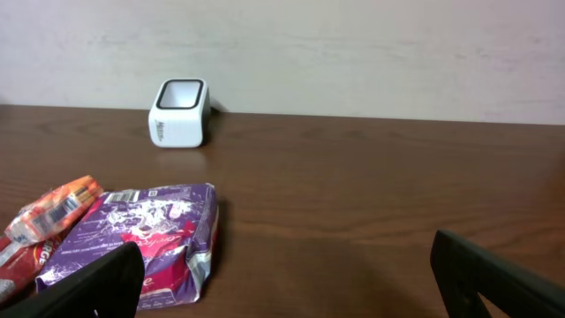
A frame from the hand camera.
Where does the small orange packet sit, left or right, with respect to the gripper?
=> left
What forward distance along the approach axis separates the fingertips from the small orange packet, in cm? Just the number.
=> 14.2
